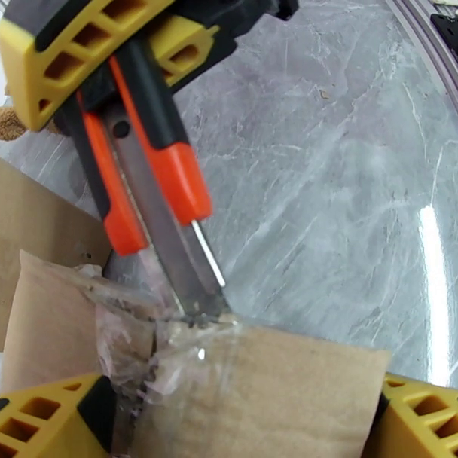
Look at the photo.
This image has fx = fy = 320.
Query: For this image, determine the depth of the sealed cardboard box @ (271,392).
Result: 7.0 centimetres
Query: How far forward along the approach axis does the utility knife @ (154,180) sit relative to the gripper's fingertips?
Result: 2.0 centimetres
Query: how much do i slide the jaws over and up or down so they're lined up on the utility knife @ (154,180)
Result: Left: 2.3 centimetres, then up: 6.0 centimetres
Query: how far left-right is the sealed cardboard box @ (271,392) relative to the hand
Result: Right: 0.6 centimetres
